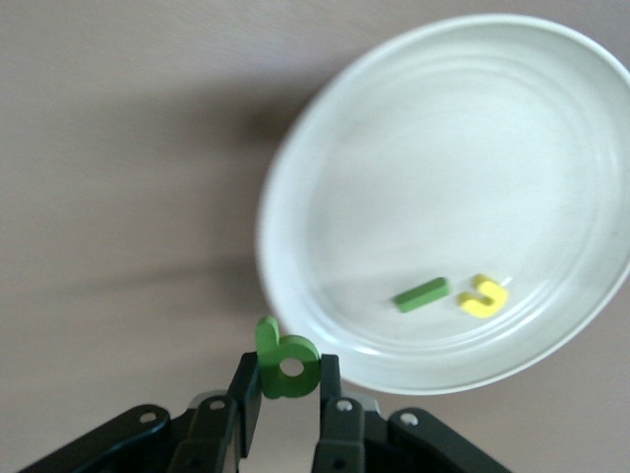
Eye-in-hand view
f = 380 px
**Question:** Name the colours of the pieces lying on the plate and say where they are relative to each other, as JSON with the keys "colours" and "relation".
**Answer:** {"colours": ["green", "yellow"], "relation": "the green piece is next to the yellow piece, on its left"}

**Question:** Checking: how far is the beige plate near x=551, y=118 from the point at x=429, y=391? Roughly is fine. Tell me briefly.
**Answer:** Around 16cm, point to point.

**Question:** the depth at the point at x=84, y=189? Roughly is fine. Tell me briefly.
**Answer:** Its depth is about 19cm.

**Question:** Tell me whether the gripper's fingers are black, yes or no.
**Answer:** Yes, they're black.

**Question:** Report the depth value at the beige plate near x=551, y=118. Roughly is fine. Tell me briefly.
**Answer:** Close to 19cm.

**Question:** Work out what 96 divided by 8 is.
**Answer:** 96 divided by 8 is 12.

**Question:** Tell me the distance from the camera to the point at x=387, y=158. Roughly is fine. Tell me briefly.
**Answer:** 19cm from the camera.

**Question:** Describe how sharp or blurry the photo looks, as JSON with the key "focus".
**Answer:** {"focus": "somewhat soft and blurry"}

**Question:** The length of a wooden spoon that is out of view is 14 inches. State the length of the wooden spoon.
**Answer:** The wooden spoon is 14 inches long.

